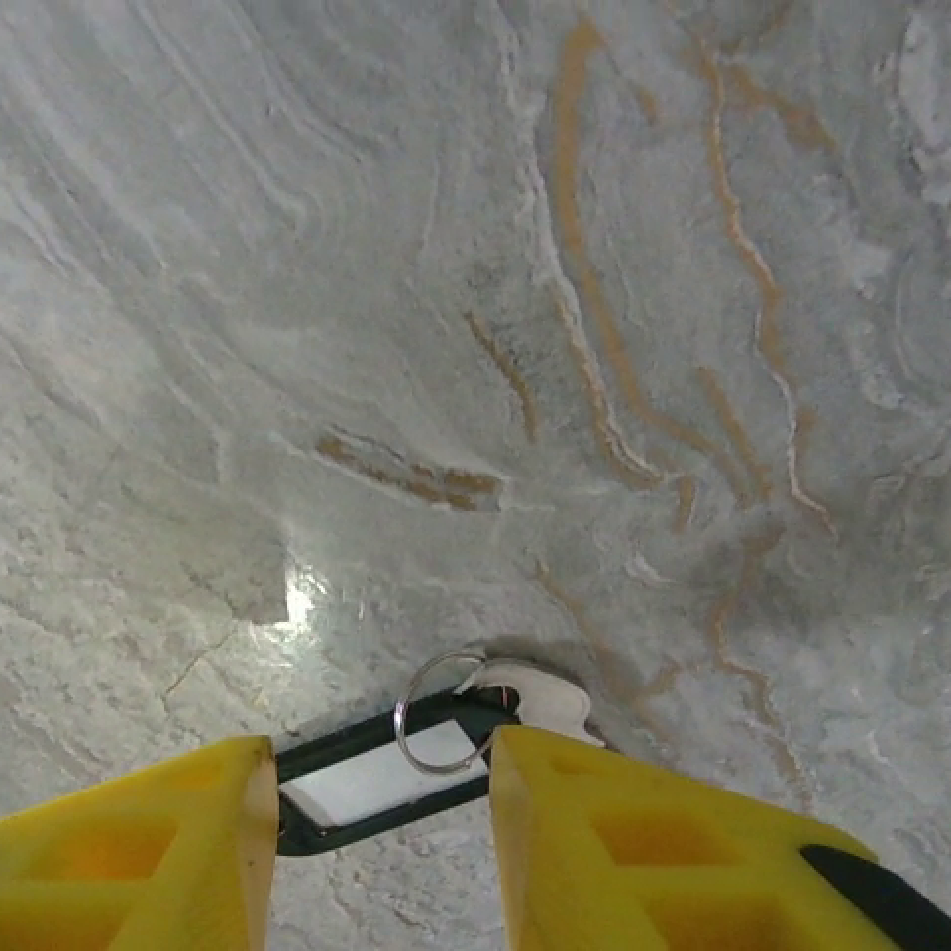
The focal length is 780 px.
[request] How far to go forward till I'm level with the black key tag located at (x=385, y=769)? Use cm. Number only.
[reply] 2
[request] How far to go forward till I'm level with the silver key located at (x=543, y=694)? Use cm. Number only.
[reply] 2
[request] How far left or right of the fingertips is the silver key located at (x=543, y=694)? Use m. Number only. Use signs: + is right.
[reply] 0.02
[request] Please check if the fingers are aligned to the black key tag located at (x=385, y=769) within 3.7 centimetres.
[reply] Yes.
